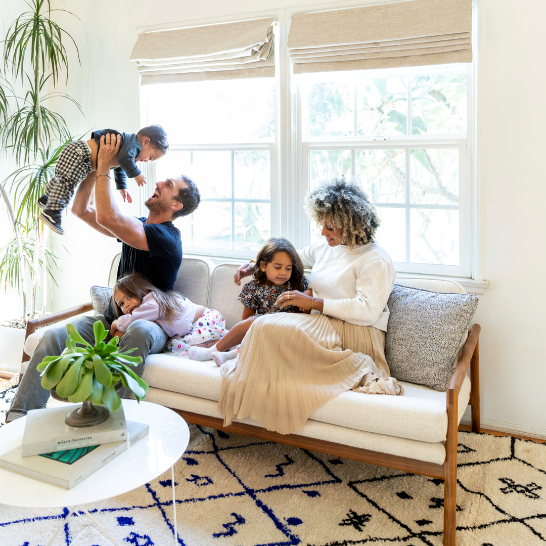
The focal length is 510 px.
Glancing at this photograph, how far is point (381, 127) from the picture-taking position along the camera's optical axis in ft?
9.45

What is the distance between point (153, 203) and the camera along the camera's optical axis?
287cm

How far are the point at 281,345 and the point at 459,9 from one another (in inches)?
72.6

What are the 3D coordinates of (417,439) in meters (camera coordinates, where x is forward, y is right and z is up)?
(1.86, 0.53, -0.60)

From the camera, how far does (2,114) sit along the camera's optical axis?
343 centimetres

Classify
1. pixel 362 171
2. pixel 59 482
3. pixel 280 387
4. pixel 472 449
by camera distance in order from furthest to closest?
1. pixel 362 171
2. pixel 472 449
3. pixel 280 387
4. pixel 59 482

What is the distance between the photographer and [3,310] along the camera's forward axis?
363 centimetres

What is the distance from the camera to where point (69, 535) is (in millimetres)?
1831

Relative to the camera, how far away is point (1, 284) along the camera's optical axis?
11.8 ft

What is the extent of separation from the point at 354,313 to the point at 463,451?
0.86m

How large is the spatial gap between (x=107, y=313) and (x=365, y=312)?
1.36 m

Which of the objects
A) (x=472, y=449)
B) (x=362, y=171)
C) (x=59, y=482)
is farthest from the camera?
(x=362, y=171)

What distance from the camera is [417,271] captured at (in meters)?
2.87

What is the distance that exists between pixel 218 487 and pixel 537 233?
189cm

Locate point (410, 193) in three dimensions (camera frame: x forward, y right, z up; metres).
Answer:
(2.86, 0.77, 0.44)

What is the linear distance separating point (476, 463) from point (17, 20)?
3610 mm

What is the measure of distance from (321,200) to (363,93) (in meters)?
0.79

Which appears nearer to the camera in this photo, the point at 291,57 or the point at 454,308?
the point at 454,308

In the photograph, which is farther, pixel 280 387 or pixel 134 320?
pixel 134 320

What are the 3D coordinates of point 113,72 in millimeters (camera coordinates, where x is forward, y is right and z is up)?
(3463, -1077, 1353)

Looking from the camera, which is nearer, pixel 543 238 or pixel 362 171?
pixel 543 238

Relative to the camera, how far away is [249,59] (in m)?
3.00

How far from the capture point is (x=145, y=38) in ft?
10.7
